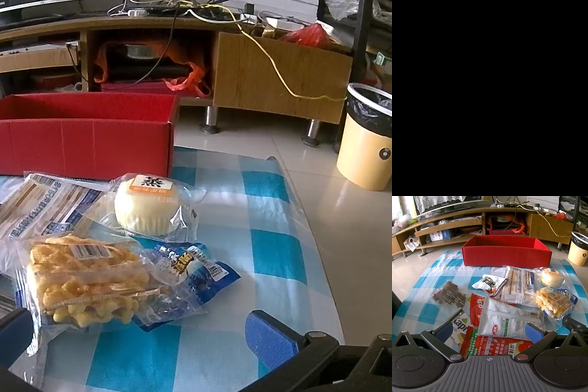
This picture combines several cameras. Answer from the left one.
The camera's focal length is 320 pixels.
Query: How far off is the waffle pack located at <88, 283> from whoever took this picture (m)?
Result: 0.179 metres
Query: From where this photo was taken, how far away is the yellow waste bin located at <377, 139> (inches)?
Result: 34.0 inches
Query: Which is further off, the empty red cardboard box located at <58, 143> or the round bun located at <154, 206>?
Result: the empty red cardboard box
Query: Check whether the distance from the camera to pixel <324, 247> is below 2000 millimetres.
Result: yep
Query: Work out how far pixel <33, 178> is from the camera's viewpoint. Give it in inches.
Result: 11.5 inches
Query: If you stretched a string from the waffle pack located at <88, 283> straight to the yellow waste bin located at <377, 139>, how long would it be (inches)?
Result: 37.2 inches
